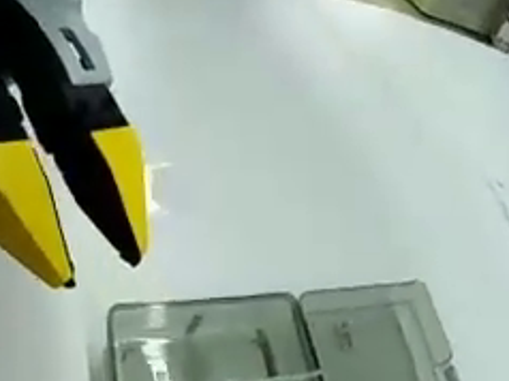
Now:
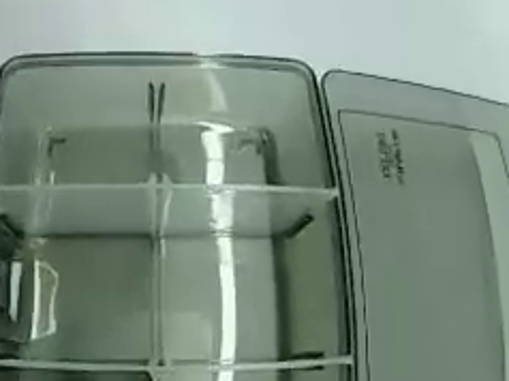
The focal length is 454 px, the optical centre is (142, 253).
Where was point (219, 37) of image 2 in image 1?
[220, 264]
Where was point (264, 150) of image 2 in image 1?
[260, 343]
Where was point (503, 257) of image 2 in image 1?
[424, 380]
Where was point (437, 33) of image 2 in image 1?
[364, 225]
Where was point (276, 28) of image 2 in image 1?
[256, 251]
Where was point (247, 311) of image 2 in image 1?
out of view
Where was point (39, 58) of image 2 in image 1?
[130, 303]
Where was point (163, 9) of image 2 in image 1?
[179, 244]
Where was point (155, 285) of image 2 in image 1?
out of view
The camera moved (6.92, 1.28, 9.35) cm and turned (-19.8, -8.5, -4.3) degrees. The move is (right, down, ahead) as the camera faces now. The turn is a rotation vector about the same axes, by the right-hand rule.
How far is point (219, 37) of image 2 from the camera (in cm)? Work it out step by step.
Match in image 1: (220, 264)
Lens distortion: too large to triangulate
Depth by eye ≈ 20.8 cm
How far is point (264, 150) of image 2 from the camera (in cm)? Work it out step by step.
Match in image 1: (260, 343)
Lens distortion: too large to triangulate
Depth by eye ≈ 19.0 cm
